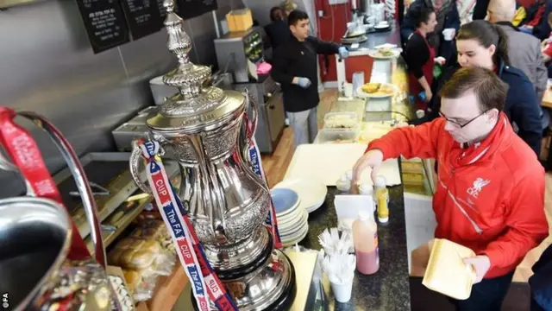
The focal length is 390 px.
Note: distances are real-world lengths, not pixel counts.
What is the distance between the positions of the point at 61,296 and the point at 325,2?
22.6ft

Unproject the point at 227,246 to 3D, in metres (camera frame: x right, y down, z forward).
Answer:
(-0.12, 0.23, 0.98)

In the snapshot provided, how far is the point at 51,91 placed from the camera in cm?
255

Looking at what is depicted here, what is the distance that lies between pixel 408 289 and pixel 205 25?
13.9 feet

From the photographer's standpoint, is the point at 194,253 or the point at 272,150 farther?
the point at 272,150

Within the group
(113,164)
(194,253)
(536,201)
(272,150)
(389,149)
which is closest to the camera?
(194,253)

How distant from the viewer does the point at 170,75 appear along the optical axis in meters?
0.88

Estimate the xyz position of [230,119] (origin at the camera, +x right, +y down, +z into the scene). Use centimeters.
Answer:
(-10, -8, 83)

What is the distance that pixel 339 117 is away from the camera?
243 cm

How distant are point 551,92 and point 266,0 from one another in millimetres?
3835

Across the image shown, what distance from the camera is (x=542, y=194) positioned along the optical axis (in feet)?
4.53

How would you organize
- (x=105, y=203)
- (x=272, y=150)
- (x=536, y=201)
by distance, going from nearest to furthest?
1. (x=536, y=201)
2. (x=105, y=203)
3. (x=272, y=150)

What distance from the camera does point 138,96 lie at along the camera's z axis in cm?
349

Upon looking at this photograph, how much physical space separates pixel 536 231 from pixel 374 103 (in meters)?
1.62

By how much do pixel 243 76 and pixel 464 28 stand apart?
104 inches

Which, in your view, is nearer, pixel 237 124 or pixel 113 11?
pixel 237 124

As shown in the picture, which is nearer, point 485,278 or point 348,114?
point 485,278

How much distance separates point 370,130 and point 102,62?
212 centimetres

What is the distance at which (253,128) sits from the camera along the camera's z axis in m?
1.06

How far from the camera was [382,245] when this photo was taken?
1391 mm

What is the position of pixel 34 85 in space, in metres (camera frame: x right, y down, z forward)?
(-1.51, -0.44, 2.45)

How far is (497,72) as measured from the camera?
2080 mm

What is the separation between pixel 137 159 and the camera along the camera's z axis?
2.72ft
